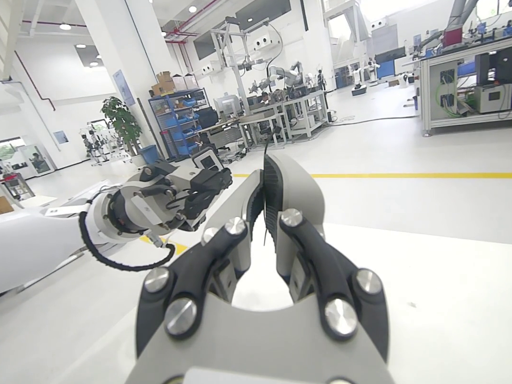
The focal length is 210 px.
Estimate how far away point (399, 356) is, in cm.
28.3
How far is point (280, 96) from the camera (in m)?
3.957
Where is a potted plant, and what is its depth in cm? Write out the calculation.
Position in the image: (115, 111)
Endpoints: (107, 98), (138, 143)
Apparent span = sqrt((138 - 107)^2 + (143 - 98)^2) = 55 px
Real span ≈ 104.9 cm
Depth = focal length * real span / apparent span = 210 * 104.9 / 55 = 400.5 cm
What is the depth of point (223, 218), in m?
0.094
